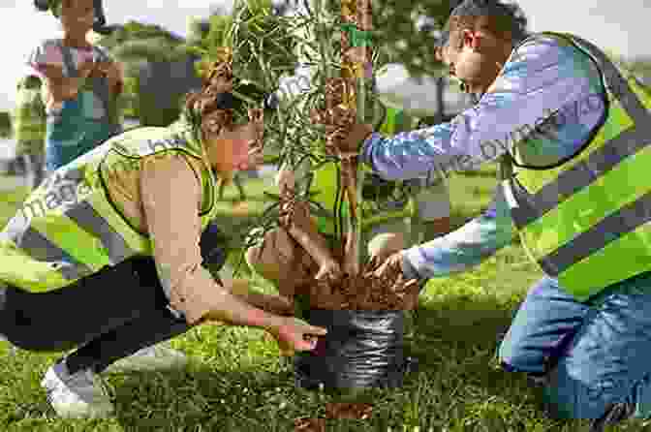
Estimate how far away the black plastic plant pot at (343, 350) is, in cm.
206.2
